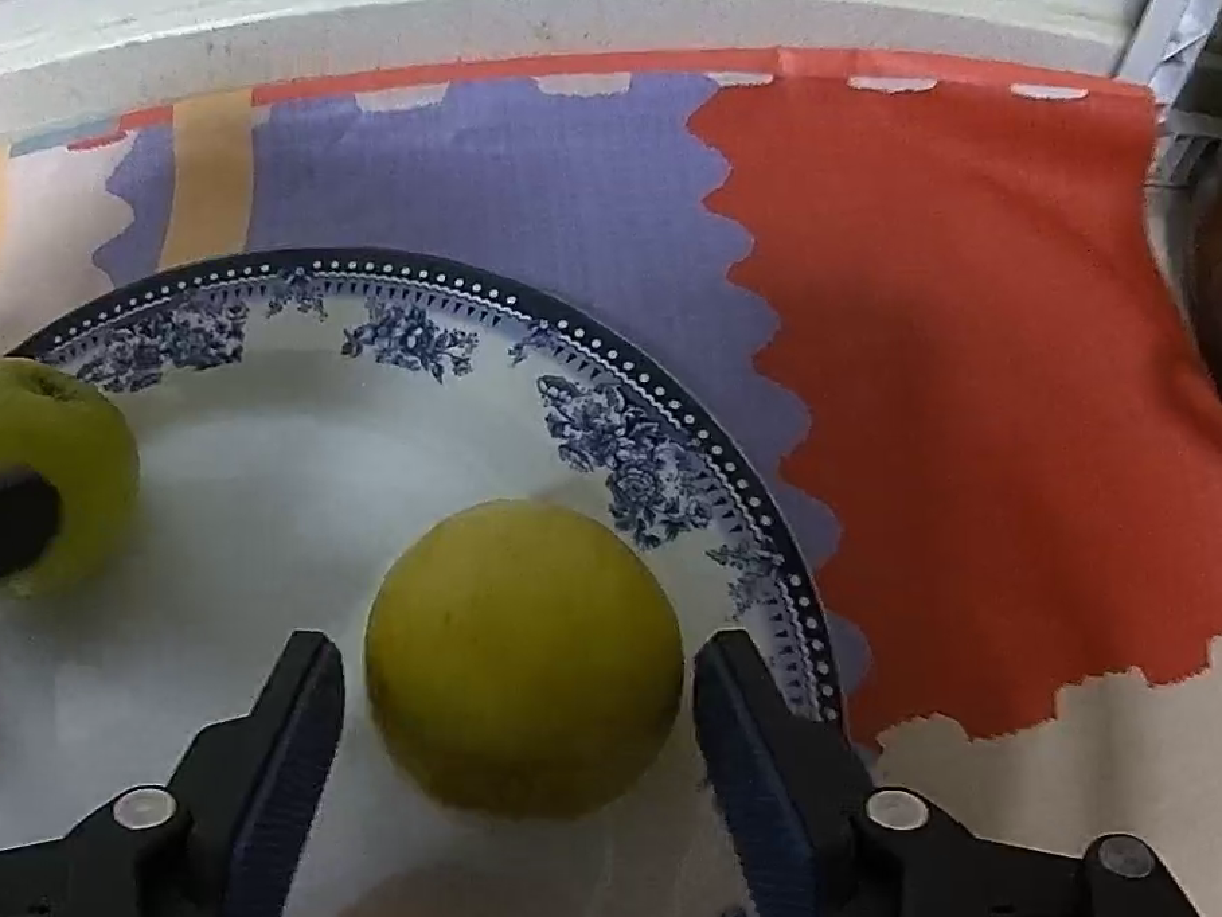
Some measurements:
(1) To reach the small yellow fruit located at [524, 664], which way would the plate located at [316, 404] need to slide across the image, right or left?
Solution: Right.
(2) Would a robot that picked up the plate located at [316, 404] and carried it to the small yellow fruit located at [524, 664] need to move it farther from the camera or closer to the camera?
Solution: Closer.
(3) Hey, can you tell me if the small yellow fruit located at [524, 664] is wider than 20 mm? Reply YES or NO.
Solution: YES.
(4) To get the plate located at [316, 404] to the small yellow fruit located at [524, 664], which way does it have to go in the frame: down or up?
Solution: Down.
